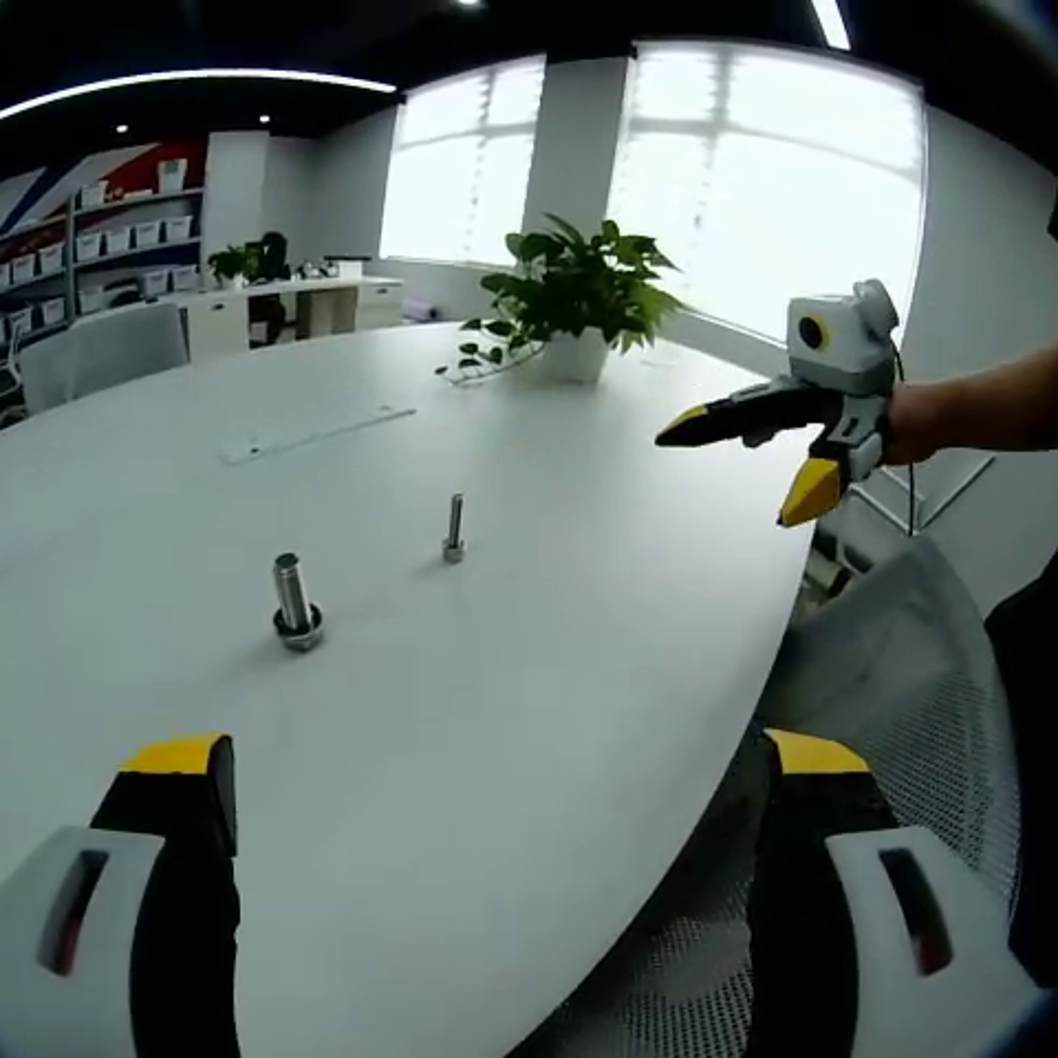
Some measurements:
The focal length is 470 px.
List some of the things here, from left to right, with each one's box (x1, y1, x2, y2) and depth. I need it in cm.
white storage bin: [134, 220, 161, 249]; 278.8 cm
white storage bin: [141, 269, 170, 298]; 304.2 cm
white storage bin: [170, 264, 198, 291]; 319.7 cm
green potted plant: [207, 245, 258, 289]; 234.5 cm
green potted plant: [454, 214, 683, 384]; 80.1 cm

